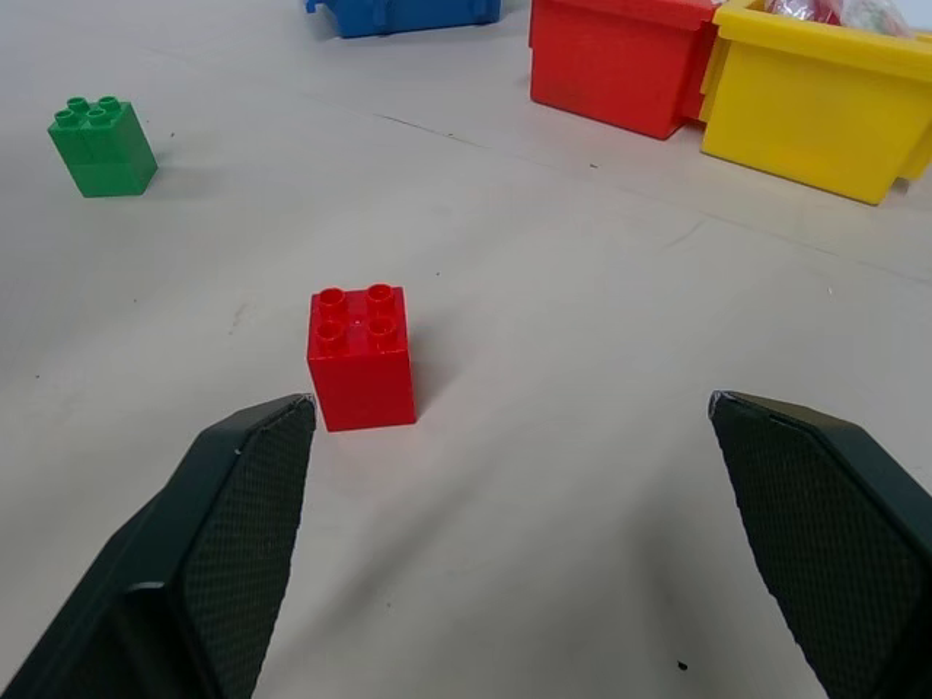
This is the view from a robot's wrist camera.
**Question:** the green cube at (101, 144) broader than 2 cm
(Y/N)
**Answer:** Y

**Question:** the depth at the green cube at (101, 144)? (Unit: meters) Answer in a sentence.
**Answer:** The range from the camera to the green cube at (101, 144) is 0.272 m.

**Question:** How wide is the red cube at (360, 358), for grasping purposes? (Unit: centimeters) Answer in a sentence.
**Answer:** Width-wise, the red cube at (360, 358) comes in at 2.8 cm.

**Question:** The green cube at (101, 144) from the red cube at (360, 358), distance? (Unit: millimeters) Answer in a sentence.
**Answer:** The green cube at (101, 144) and the red cube at (360, 358) sit about 204 mm from each other.

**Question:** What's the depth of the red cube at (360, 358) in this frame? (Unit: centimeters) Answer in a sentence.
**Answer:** From the lens, the red cube at (360, 358) is about 16.5 cm away.

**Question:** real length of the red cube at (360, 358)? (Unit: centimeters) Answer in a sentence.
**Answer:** Measured end to end, the red cube at (360, 358) is approximately 4.3 cm.

